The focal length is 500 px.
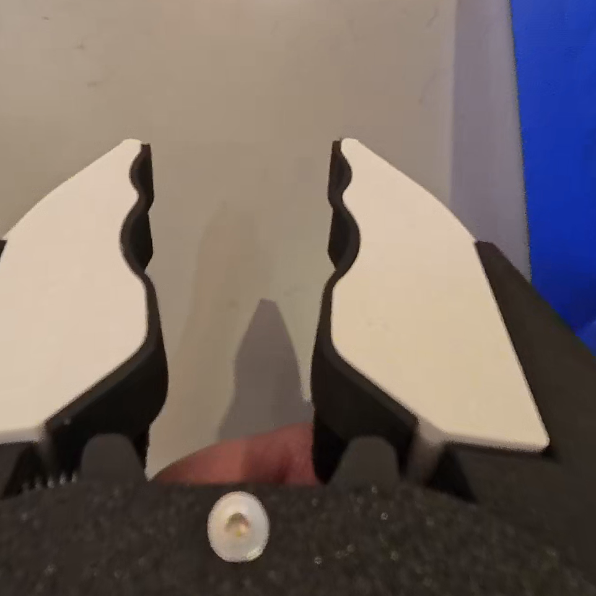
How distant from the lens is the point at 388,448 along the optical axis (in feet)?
0.22

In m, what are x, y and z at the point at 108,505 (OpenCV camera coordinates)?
(-0.020, 0.020, 0.055)

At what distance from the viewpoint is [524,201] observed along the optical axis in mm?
220

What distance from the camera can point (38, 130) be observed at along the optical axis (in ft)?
0.67

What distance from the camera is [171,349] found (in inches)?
7.04

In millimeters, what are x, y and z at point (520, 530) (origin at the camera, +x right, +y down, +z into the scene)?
(22, 23, 63)

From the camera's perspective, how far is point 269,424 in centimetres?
17.5

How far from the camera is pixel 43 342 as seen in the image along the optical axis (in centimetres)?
7.2

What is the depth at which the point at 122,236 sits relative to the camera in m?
0.09

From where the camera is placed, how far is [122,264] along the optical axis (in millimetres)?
83

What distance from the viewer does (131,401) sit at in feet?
0.24
